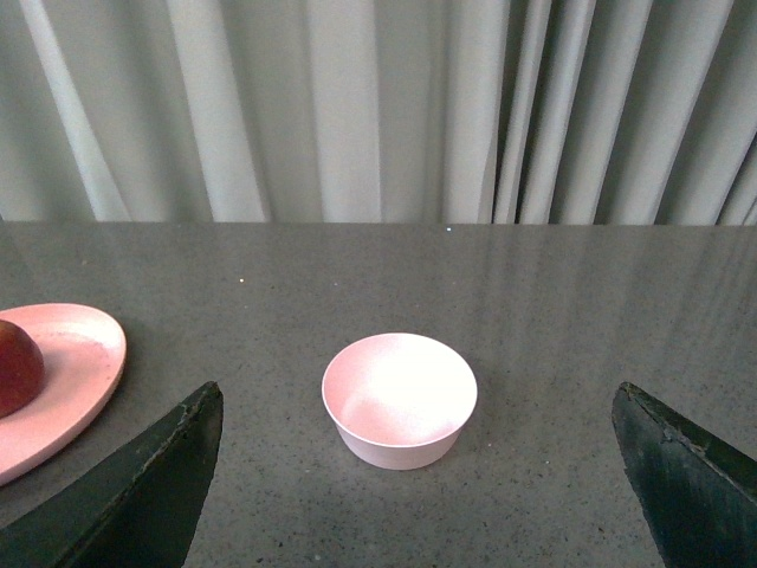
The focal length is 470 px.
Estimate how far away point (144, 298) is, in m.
0.55
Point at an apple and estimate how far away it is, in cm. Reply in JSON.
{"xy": [18, 368], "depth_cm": 38.6}
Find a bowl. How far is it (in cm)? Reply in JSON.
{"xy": [401, 401], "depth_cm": 41.4}
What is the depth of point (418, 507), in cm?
33.2
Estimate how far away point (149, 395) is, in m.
0.41
